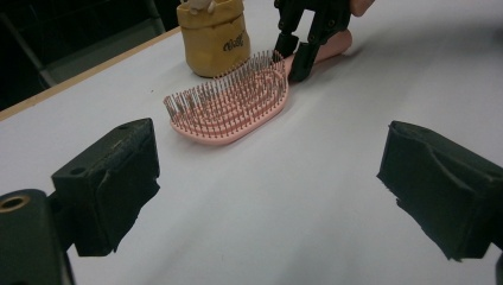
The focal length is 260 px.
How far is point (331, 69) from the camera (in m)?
0.29
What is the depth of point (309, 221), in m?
0.15
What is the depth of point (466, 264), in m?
0.12
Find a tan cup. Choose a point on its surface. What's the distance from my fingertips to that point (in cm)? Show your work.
Where the fingertips would meet: at (262, 131), depth ≈ 10.8 cm
Tan cup: at (214, 32), depth ≈ 28.2 cm
Ahead = object depth - fingertip depth = 28.2 - 10.8 = 17.4 cm
Right of the fingertips ≈ -4.6 cm
Down from the fingertips ≈ -11.6 cm
Straight-line distance = √(ahead² + right² + down²) = √(17.4² + (-4.6)² + (-11.6)²) = 21.4 cm
